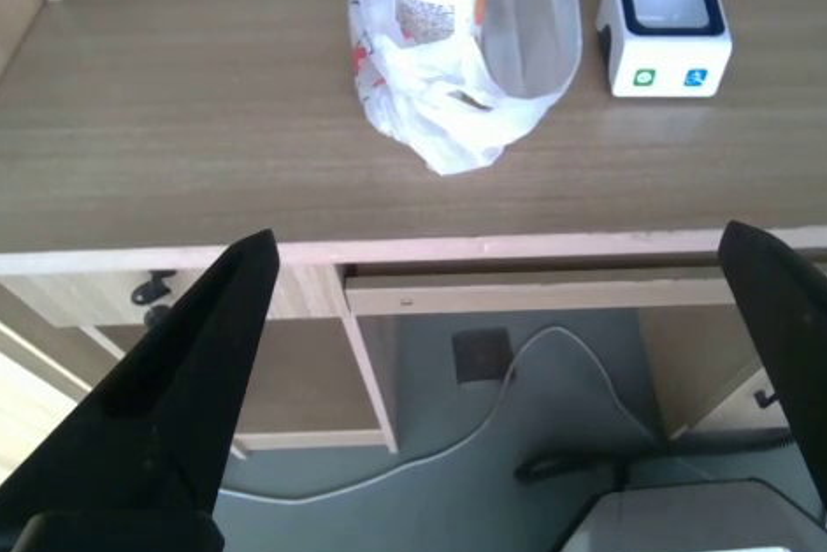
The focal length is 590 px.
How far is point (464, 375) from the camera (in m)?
1.11
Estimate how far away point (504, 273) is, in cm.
53.0
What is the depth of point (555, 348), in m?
1.14
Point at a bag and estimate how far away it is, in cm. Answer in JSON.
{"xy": [420, 83], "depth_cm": 37.5}
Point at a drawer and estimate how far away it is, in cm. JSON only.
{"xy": [74, 297], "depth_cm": 51.2}
